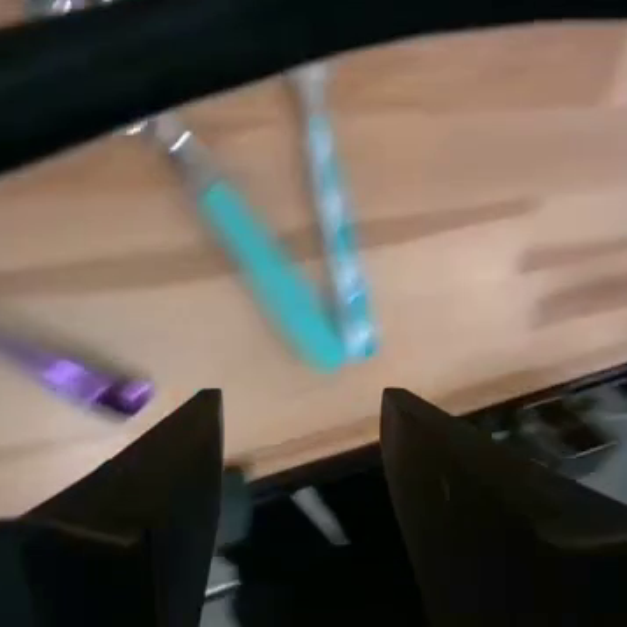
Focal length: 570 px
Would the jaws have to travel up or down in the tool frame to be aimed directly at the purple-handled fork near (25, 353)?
down
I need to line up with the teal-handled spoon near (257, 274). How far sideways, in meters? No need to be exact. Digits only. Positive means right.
-0.01
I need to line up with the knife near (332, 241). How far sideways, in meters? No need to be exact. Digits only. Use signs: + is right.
0.02
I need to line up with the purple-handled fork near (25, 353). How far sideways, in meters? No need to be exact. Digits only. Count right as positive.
-0.10
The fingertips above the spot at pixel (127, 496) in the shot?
yes
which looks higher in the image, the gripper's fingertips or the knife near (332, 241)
the knife near (332, 241)
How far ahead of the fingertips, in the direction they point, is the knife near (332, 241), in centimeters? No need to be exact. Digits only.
14
